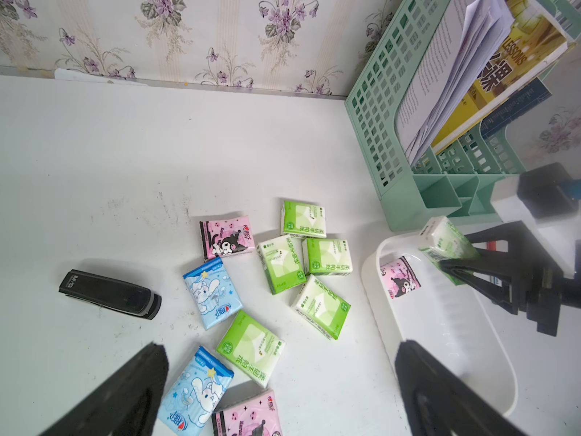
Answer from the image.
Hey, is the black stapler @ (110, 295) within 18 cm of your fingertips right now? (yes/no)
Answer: No
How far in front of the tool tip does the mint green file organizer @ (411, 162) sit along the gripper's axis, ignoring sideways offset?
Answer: Around 0.359 m
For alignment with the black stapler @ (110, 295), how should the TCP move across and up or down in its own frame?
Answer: Left: 0.198 m, then down: 0.116 m
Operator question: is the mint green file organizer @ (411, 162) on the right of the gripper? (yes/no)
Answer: Yes
